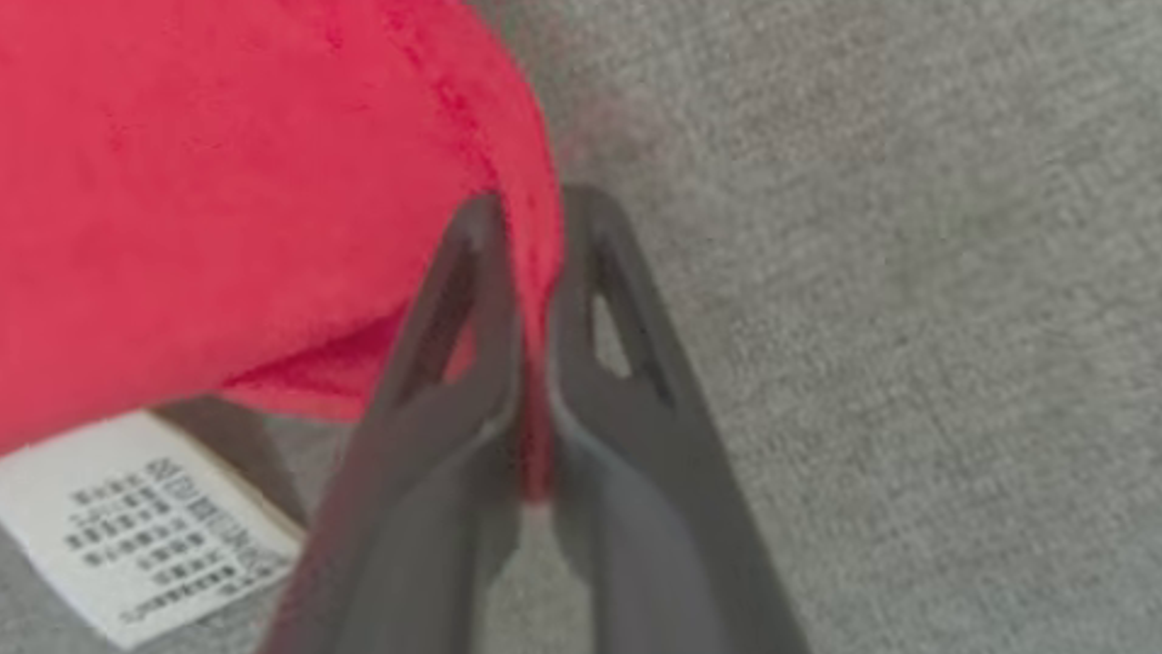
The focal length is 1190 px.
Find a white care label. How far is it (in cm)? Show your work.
Position in the image: (134, 523)
Endpoints: (31, 569), (277, 464)
Size in pixels = √((277 - 31)² + (569 - 464)²) = 267 px
Real size ≈ 2.9 cm
Distance = focal length × real size / size in pixels = 1190 × 2.9 / 267 = 12.9 cm
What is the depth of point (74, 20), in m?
0.131
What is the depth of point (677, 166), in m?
0.119
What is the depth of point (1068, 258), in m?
0.112
